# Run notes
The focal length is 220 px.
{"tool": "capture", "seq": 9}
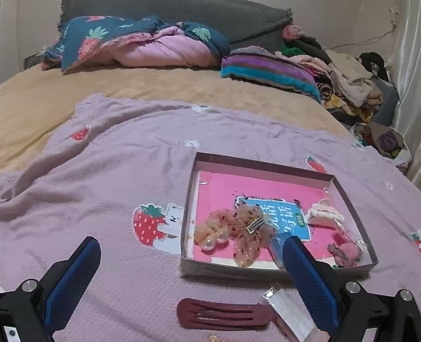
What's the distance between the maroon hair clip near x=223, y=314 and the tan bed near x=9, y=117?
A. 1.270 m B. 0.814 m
B. 0.814 m
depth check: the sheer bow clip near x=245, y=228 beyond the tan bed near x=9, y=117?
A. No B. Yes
A. No
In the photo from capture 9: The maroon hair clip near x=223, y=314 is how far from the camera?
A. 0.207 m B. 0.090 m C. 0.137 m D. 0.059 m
A. 0.207 m
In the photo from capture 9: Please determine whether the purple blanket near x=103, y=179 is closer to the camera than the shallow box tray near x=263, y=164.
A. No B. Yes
B. Yes
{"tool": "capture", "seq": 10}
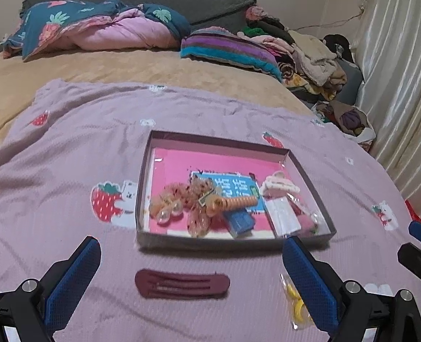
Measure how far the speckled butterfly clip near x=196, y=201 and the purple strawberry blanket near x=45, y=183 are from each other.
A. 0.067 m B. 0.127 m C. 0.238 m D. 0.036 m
C. 0.238 m
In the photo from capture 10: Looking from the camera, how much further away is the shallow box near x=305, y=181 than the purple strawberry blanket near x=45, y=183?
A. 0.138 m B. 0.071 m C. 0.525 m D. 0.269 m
A. 0.138 m
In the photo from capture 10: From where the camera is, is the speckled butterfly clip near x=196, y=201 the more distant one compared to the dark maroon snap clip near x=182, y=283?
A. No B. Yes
B. Yes
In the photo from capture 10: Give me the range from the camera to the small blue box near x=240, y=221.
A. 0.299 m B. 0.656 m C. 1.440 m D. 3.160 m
A. 0.299 m
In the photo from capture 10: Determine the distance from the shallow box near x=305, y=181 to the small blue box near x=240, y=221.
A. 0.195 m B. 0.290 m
A. 0.195 m
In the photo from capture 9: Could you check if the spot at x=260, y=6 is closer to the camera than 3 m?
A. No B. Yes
B. Yes
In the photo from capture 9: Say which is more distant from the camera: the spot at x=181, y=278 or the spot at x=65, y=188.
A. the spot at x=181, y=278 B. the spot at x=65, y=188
B. the spot at x=65, y=188
